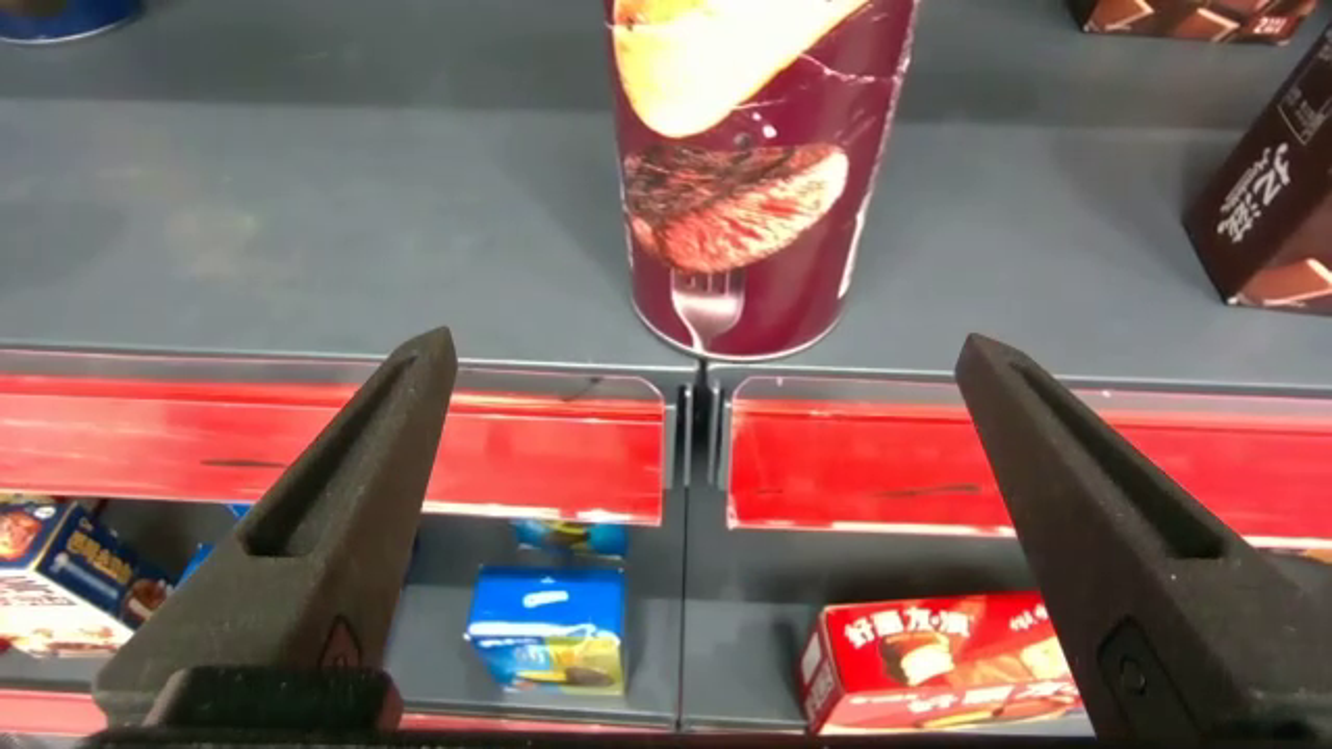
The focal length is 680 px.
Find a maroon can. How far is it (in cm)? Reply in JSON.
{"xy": [756, 80], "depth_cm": 13.9}
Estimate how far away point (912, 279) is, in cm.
22.5
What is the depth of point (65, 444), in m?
0.212
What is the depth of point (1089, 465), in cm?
9.2
